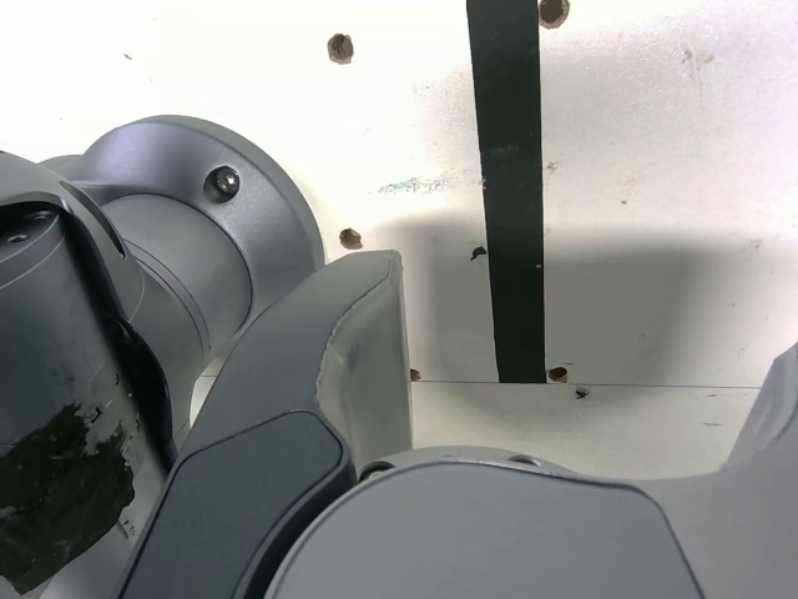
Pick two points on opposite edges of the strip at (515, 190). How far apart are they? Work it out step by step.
Actual span ≈ 2.0 cm
Edge pixels: (483, 192), (543, 189)
Span in the image = √((543 - 483)² + (192 - 189)²) = 60 px
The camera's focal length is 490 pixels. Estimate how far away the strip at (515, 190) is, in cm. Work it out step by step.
Distance from the camera = focal length · actual span / span in the image = 490 · 2.0 / 60 = 16.3 cm
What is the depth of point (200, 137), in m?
0.168
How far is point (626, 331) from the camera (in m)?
0.188
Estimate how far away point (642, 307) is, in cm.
18.1
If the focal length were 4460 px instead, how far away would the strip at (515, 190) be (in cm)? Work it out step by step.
Distance from the camera = focal length · actual span / span in the image = 4460 · 2.0 / 60 = 148.7 cm
